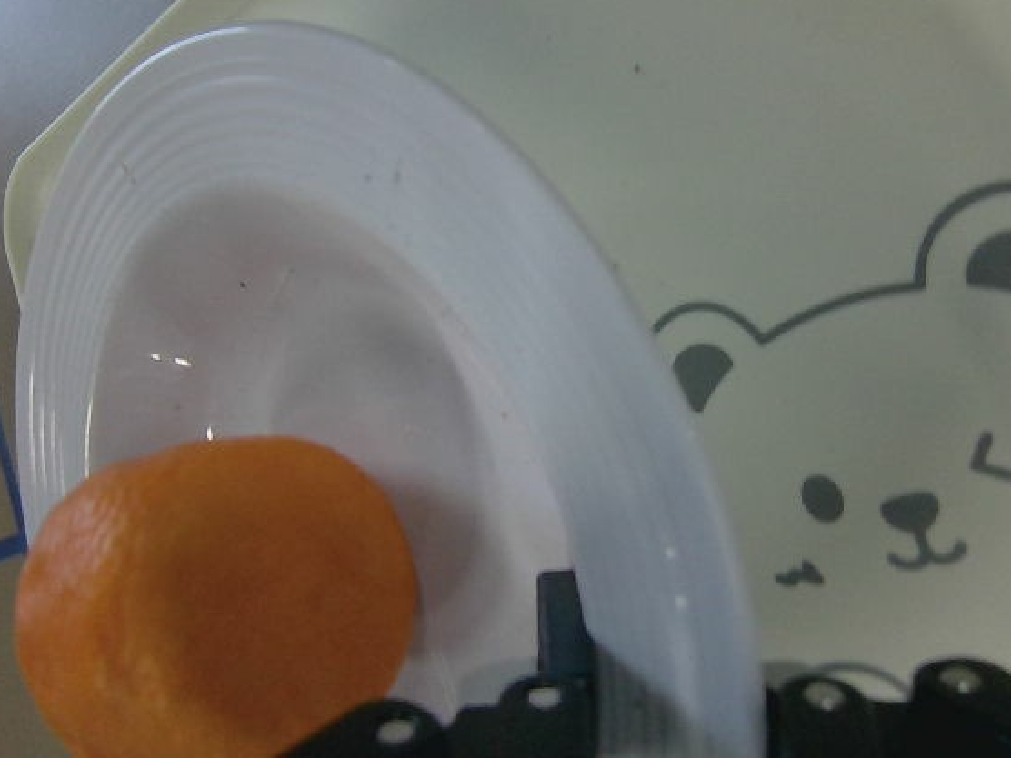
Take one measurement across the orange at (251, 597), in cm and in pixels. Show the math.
Physical size: about 7.5 cm
Edge pixels: (17, 597), (417, 597)
Apparent size = 417 - 17 = 400 px
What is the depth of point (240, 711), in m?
0.14
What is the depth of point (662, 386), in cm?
11.1
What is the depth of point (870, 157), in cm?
17.9
